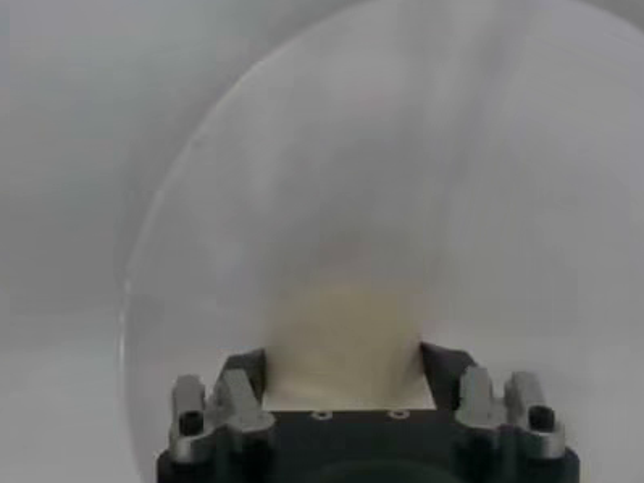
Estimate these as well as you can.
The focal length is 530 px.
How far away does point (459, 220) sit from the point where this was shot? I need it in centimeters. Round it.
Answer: 25 centimeters
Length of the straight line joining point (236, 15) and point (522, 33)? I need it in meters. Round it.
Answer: 0.12 meters
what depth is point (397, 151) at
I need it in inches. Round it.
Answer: 9 inches
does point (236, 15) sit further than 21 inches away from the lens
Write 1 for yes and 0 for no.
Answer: 0
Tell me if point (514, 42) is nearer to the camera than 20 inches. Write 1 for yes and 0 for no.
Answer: 1
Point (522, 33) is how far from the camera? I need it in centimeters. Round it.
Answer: 22 centimeters
